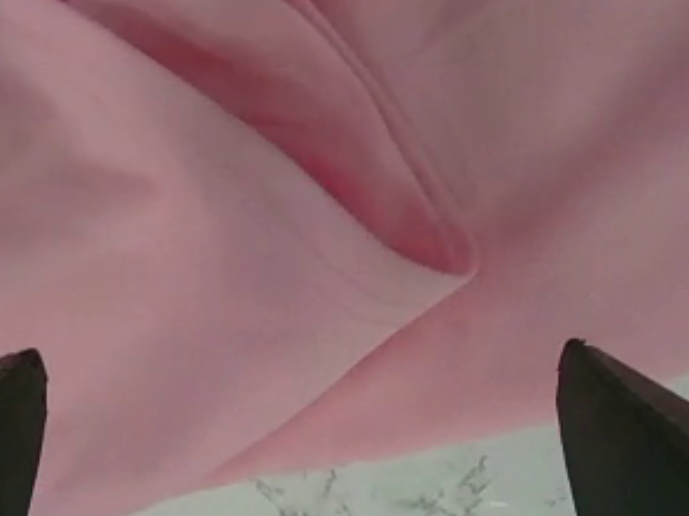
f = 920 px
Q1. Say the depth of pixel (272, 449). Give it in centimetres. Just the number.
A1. 24.7

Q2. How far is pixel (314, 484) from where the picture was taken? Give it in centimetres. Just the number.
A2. 25.2

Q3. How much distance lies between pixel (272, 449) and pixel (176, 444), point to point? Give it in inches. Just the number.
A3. 1.1

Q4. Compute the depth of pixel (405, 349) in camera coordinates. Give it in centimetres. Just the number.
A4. 23.0

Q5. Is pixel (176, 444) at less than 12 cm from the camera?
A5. nope

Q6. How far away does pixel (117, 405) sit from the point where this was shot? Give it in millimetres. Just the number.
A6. 235

